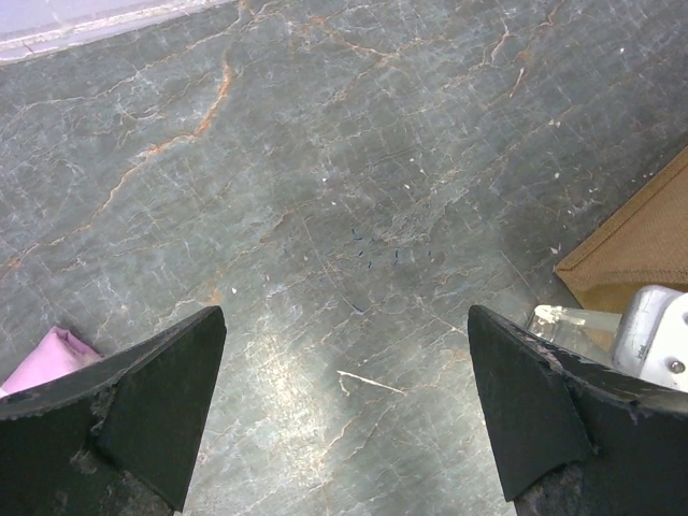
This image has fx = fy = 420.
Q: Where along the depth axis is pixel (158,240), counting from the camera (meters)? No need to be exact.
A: Around 0.39 meters.
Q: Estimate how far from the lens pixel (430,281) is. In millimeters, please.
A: Around 401 millimeters.
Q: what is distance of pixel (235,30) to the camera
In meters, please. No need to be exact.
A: Around 0.40 meters.
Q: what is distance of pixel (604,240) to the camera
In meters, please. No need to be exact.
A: Around 0.41 meters.
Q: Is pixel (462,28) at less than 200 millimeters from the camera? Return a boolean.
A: False
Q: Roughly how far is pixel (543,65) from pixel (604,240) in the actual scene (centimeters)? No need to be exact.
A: Around 19 centimeters.
